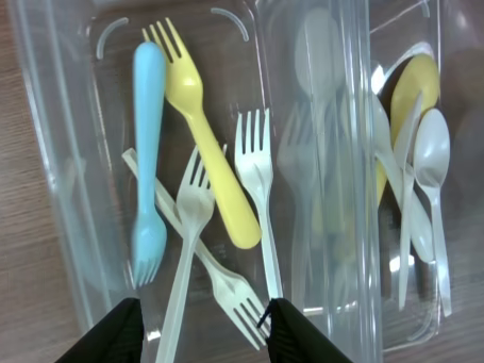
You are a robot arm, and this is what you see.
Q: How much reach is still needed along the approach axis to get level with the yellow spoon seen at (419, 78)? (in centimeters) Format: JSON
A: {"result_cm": 17.8}
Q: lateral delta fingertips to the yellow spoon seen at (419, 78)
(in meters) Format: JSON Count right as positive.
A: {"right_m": 0.147}
